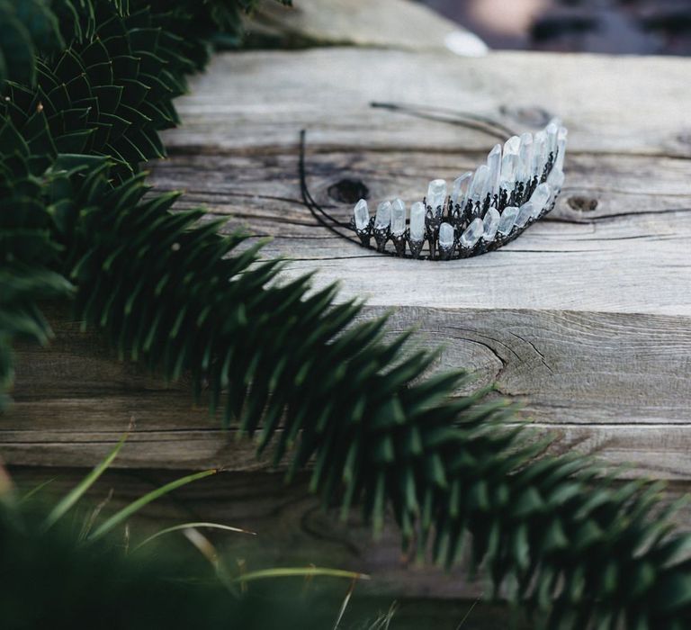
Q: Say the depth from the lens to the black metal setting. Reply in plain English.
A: In this image, the depth of the black metal setting is roughly 62.0 cm.
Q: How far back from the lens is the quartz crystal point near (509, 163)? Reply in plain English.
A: As far as I can tell, the quartz crystal point near (509, 163) is 61.5 cm from the camera.
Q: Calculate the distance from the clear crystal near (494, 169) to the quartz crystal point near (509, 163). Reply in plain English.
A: A straight line from the clear crystal near (494, 169) to the quartz crystal point near (509, 163) would be 1.0 cm long.
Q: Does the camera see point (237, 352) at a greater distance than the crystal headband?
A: no
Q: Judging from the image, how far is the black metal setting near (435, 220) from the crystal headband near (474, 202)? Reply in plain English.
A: The estimated distance from the crystal headband near (474, 202) to the black metal setting near (435, 220) is 2.6 cm.
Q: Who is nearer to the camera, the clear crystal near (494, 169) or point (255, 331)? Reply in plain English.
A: Checking the clear crystal near (494, 169) against point (255, 331), the one with less depth is point (255, 331).
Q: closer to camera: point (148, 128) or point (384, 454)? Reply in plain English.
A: The nearer to the camera, of point (148, 128) and point (384, 454), is point (384, 454).
